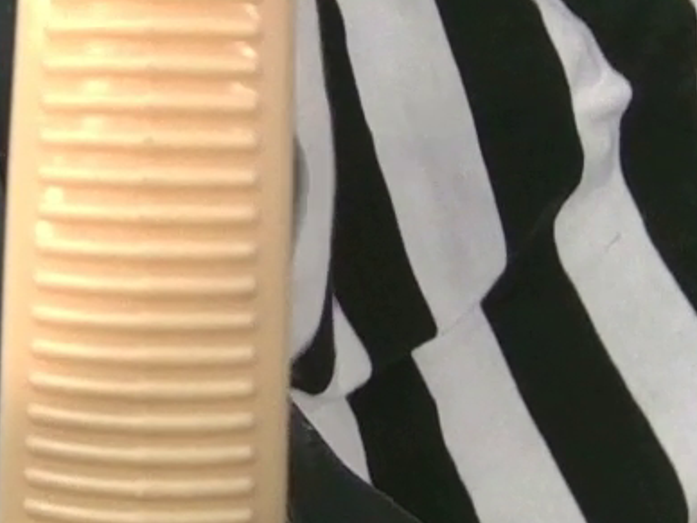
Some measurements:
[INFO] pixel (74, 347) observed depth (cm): 7.1
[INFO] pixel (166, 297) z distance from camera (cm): 7.0
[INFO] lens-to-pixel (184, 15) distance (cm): 7.2
